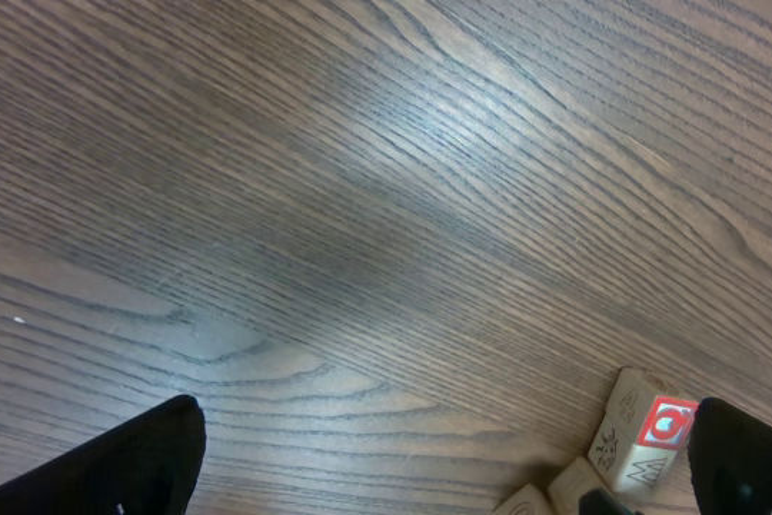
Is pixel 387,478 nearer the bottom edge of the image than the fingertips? yes
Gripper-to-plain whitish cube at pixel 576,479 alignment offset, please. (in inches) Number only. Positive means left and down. (-3.1, +6.4)
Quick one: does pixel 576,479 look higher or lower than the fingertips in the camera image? lower
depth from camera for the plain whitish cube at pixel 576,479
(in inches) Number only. 10.6
